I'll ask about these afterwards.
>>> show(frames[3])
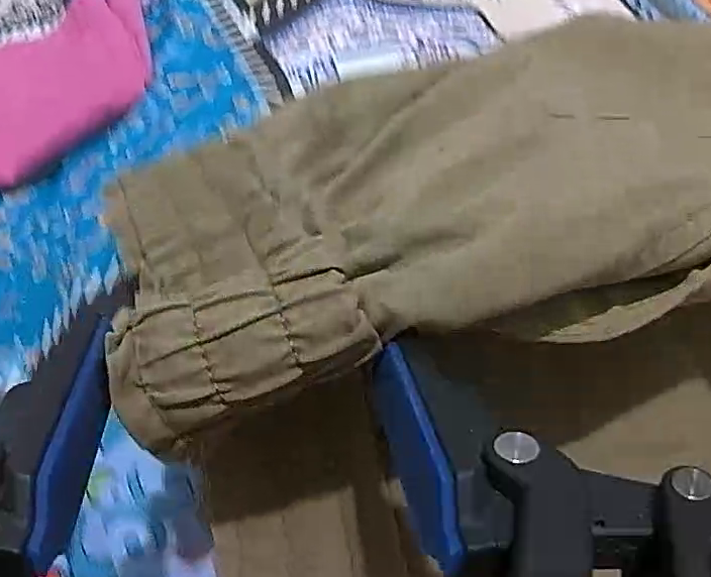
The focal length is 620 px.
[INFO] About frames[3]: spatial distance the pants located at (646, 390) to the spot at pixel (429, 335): 9 cm
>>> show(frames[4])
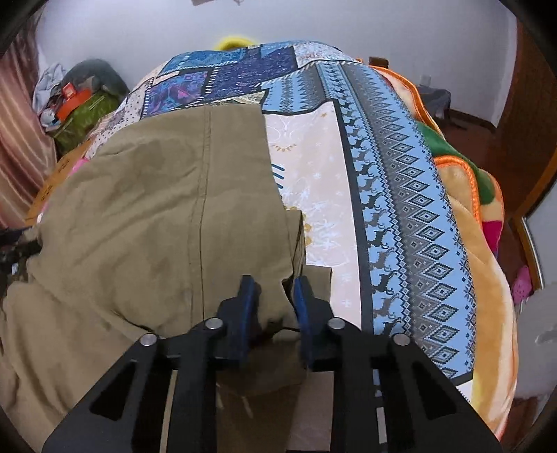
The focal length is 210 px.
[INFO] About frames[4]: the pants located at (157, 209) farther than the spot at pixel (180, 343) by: 8 cm
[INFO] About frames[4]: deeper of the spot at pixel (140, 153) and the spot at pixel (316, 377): the spot at pixel (140, 153)
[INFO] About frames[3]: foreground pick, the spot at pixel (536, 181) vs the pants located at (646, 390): the spot at pixel (536, 181)
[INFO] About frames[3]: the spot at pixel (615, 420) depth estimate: 16 cm
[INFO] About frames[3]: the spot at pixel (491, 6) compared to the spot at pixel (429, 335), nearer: the spot at pixel (429, 335)
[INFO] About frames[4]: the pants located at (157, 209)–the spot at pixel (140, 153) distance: 7 cm
